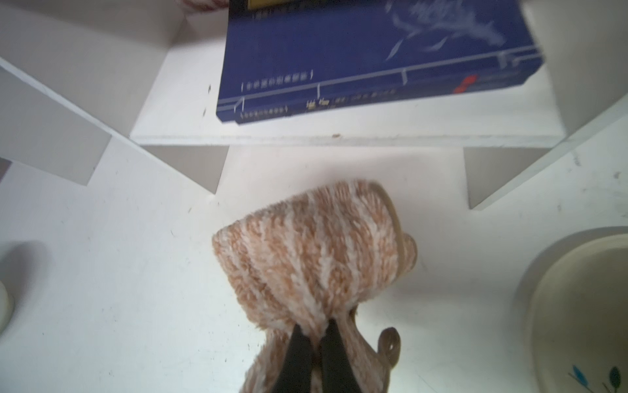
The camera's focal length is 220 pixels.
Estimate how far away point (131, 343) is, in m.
0.254
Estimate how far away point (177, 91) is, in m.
0.198
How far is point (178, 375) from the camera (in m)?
0.233
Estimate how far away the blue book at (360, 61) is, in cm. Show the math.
Actual size ≈ 20.4 cm
Edge pixels: (224, 61), (542, 61)
Apparent size = 542 − 224 = 318 px
Depth = focal length × actual size ÷ apparent size = 220 × 20.4 ÷ 318 = 14.1 cm
